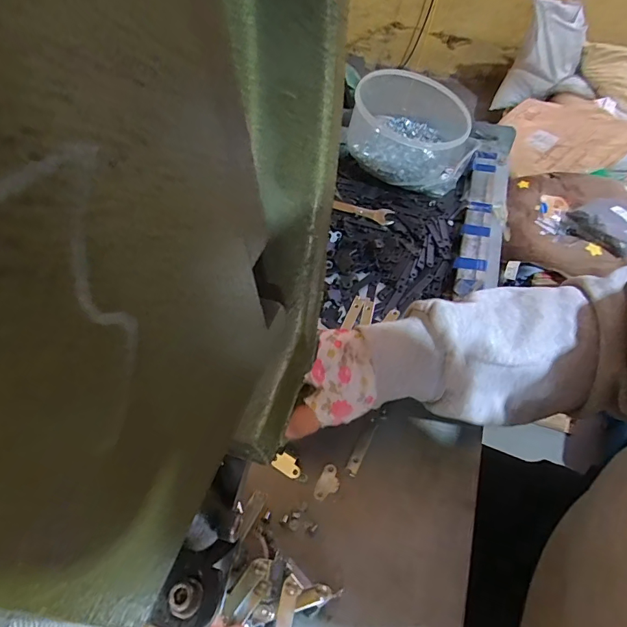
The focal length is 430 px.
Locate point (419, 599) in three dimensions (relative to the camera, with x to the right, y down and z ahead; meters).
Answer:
(0.071, 0.192, 0.287)

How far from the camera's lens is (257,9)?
13.1 cm

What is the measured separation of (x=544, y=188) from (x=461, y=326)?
0.896m

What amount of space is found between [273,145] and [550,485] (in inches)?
21.18

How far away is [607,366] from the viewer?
314 mm

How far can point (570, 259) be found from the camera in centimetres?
88.7

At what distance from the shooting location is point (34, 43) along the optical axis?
0.121m

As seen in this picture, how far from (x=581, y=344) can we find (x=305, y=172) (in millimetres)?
277

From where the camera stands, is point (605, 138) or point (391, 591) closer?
point (391, 591)

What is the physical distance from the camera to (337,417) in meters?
0.308

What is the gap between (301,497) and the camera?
1.085 feet

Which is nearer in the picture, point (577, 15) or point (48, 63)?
point (48, 63)

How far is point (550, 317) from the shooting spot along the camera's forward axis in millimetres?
324

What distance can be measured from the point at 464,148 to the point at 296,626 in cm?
57.9

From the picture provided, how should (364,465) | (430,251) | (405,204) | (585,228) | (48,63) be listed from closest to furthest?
1. (48,63)
2. (364,465)
3. (430,251)
4. (405,204)
5. (585,228)

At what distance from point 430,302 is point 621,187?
0.997 meters

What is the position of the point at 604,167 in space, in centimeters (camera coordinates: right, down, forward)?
(115.1, -57.9, 168.7)

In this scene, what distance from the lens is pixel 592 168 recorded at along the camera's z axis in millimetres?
1672

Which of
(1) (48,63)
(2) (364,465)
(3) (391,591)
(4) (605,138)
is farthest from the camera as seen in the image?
(4) (605,138)

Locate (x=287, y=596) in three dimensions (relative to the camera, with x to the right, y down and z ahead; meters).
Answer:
(-0.017, 0.185, 0.279)

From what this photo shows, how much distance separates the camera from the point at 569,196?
998 mm

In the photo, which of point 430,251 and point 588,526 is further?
point 430,251
